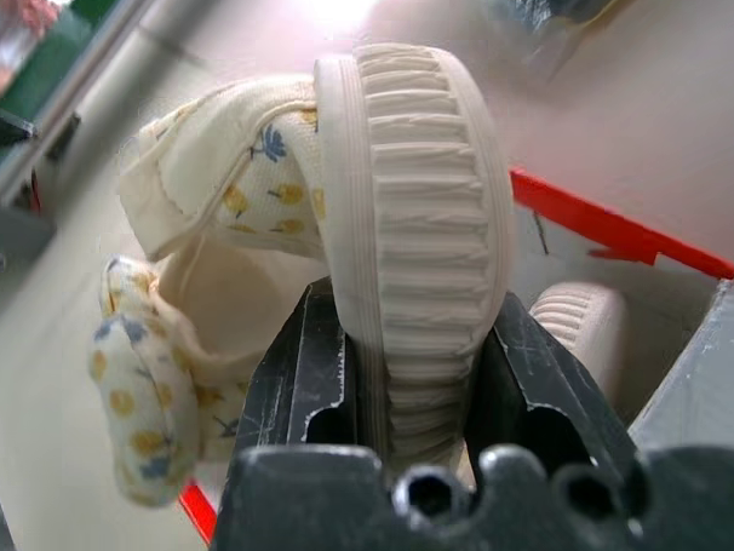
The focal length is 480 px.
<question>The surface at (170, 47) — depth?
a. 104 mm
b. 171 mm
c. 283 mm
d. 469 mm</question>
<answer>d</answer>
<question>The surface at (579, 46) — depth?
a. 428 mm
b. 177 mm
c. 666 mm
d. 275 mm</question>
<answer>d</answer>
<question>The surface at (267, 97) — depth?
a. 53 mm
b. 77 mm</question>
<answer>b</answer>
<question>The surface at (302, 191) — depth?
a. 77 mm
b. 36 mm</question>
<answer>a</answer>
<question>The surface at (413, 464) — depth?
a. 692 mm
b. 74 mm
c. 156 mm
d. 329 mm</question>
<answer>b</answer>
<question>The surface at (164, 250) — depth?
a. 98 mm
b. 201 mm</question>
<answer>a</answer>
